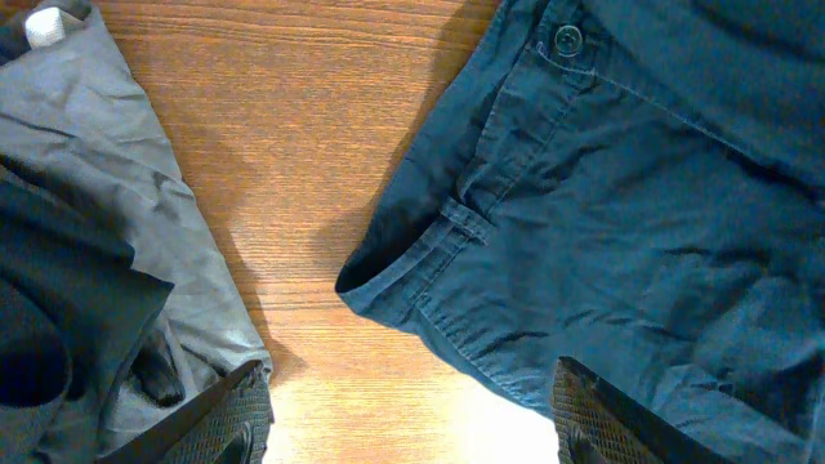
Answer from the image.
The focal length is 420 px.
Q1. If you read the photo like a line of English text, does the blue fabric at pixel 597,227 come before or after the middle?
A1. after

Q2. Does dragging the metal button at pixel 569,34 leftward take it away from the middle of the image?
A2. no

